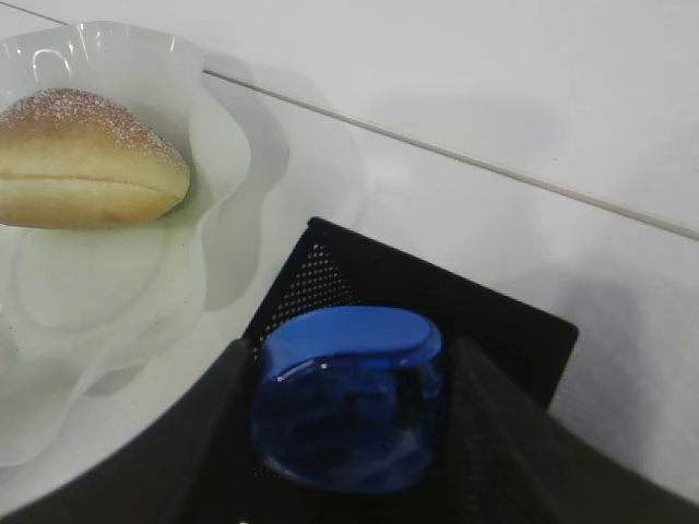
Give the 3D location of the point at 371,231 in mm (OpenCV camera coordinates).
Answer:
(10, -4, 260)

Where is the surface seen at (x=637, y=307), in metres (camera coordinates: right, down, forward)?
(0.116, 0.027, 0.219)

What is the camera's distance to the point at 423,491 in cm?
11.2

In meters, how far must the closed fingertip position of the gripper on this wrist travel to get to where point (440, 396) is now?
0.03

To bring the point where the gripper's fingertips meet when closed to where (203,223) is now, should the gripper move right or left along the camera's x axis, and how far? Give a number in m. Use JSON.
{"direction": "left", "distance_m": 0.057}

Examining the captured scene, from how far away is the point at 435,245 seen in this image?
0.819 ft

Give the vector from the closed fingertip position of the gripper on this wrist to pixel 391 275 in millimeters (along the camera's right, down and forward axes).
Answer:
(11, -17, 12)

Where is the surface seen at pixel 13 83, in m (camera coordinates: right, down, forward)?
(-0.187, -0.087, 0.298)

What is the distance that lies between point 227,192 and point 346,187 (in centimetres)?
6.7

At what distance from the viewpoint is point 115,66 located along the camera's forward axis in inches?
11.43

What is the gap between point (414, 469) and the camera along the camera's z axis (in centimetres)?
10.8

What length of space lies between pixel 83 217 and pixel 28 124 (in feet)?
0.16

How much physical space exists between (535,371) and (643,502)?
0.179ft

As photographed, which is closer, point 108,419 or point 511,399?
point 511,399

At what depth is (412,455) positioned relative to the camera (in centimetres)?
10.7

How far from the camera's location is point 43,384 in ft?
0.82

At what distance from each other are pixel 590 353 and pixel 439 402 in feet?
0.45

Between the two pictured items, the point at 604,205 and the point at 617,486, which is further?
the point at 604,205

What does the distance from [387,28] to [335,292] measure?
0.735 ft

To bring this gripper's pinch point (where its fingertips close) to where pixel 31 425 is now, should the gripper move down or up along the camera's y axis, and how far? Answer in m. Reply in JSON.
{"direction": "down", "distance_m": 0.049}

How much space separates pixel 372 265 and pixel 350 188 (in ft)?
0.46

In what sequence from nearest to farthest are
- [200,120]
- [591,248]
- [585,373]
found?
[585,373], [591,248], [200,120]

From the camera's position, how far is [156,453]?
7.5 cm

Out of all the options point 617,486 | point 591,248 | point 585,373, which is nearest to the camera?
point 617,486

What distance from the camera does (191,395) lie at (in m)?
0.09

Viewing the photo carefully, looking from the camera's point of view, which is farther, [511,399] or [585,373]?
[585,373]

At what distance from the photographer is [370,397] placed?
0.10 meters
